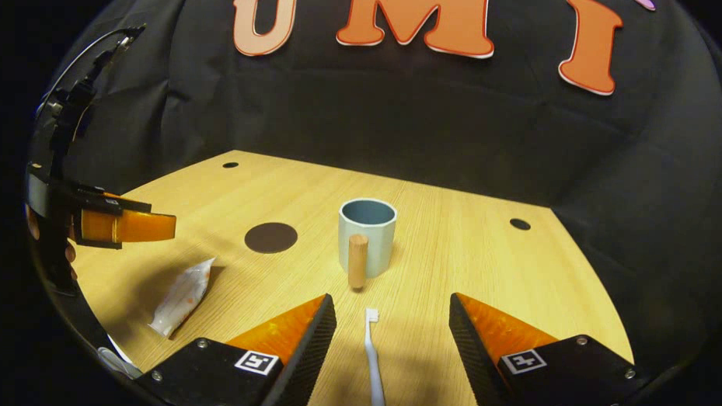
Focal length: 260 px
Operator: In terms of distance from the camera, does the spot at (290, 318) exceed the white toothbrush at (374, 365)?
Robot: no
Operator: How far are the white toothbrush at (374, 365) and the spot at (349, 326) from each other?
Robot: around 0.06 m
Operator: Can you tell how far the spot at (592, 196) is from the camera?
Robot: around 0.46 m
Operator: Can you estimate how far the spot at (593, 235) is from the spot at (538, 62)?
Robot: around 0.55 m
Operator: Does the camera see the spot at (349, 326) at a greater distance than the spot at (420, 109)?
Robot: no
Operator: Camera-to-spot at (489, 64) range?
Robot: around 0.40 m
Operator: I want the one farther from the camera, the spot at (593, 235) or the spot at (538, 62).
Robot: the spot at (593, 235)
